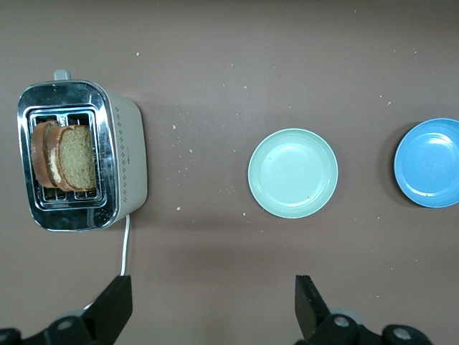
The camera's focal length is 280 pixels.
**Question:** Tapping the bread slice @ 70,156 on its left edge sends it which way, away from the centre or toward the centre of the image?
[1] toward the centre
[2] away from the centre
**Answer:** 1

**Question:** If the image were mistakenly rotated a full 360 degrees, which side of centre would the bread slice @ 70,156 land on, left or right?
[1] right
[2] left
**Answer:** 2

